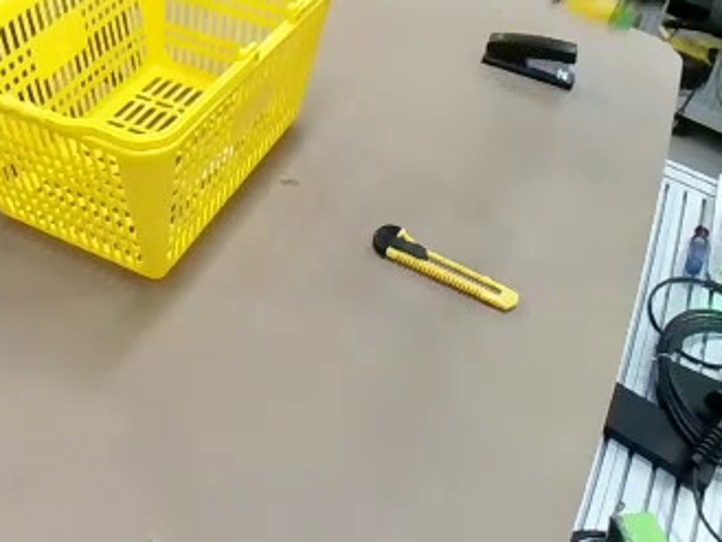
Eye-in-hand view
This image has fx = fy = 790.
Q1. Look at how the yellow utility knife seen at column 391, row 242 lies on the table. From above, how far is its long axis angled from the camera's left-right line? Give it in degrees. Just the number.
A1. 31

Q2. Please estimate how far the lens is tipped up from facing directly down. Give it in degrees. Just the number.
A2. 42

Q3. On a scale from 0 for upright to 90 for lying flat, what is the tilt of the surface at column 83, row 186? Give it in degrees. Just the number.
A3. 10

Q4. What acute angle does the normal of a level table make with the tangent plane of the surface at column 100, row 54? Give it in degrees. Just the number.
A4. 5

